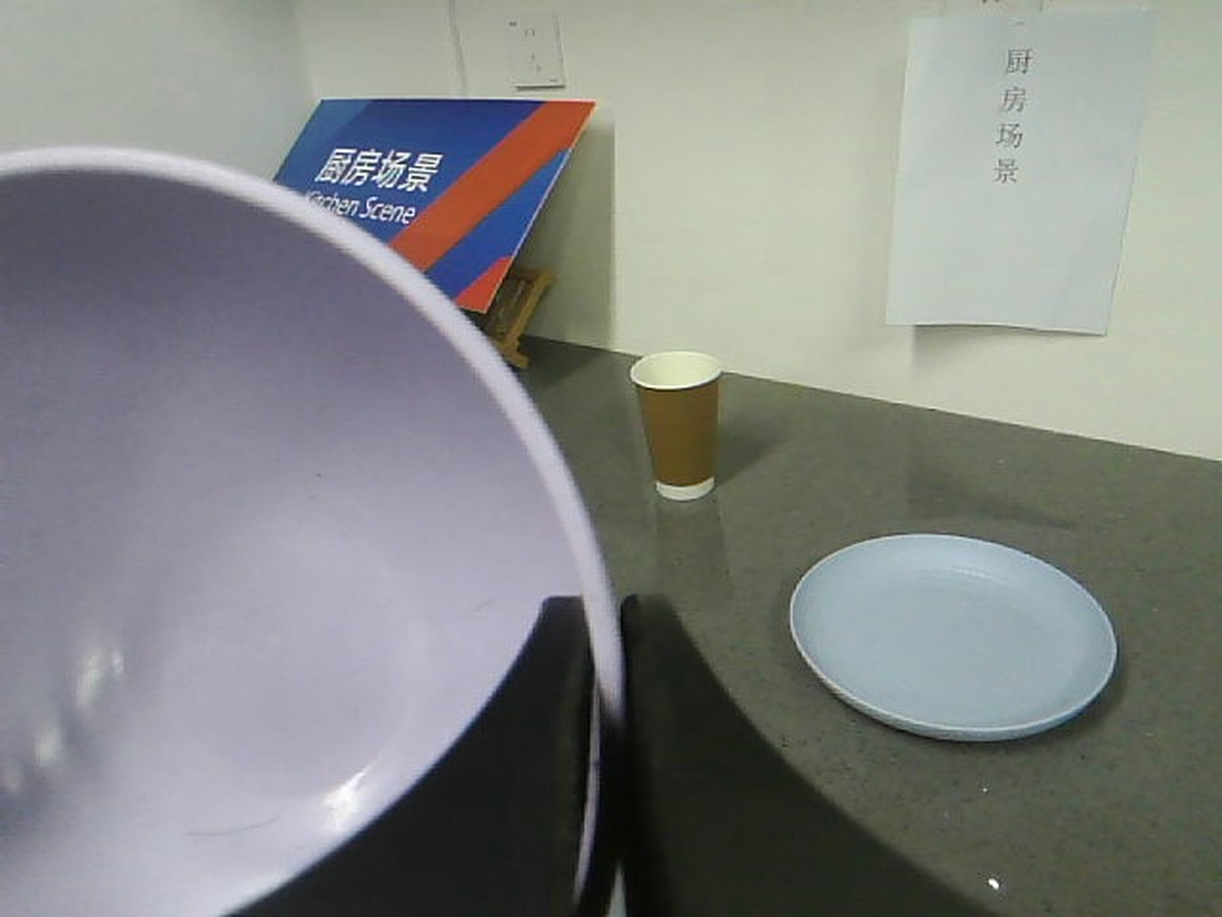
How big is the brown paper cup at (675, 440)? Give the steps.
Physical size: about 14.6 cm
Opposite edges: (675, 352), (675, 499)
Apparent size = 499 - 352 = 147 px
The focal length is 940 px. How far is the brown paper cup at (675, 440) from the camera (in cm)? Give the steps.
Distance from the camera = focal length * physical size / apparent size = 940 * 14.6 / 147 = 93.4 cm
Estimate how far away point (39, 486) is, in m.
0.157
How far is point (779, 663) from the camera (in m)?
0.703
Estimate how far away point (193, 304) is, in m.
0.146
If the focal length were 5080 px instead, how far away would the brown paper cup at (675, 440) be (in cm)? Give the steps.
Distance from the camera = focal length * physical size / apparent size = 5080 * 14.6 / 147 = 504.5 cm
